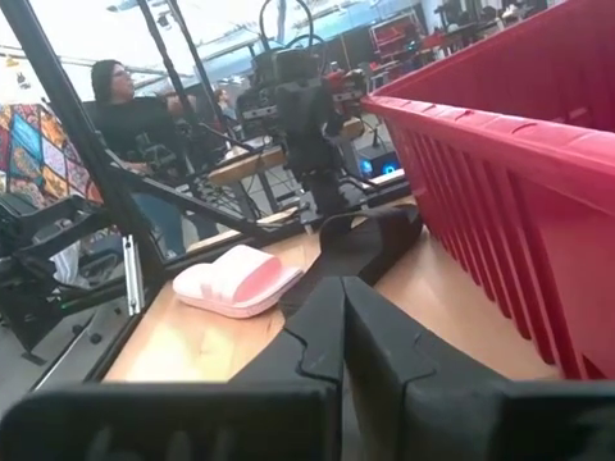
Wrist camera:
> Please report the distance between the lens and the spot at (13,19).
approximately 65.5 centimeters
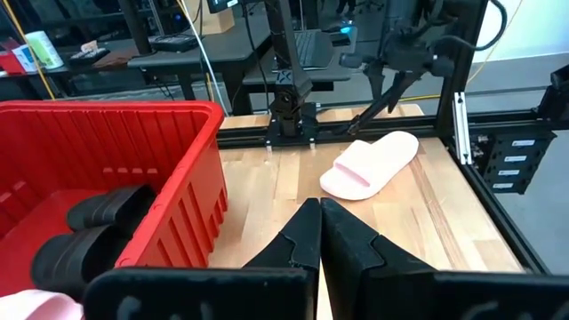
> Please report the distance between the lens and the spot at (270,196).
approximately 59.0 centimeters
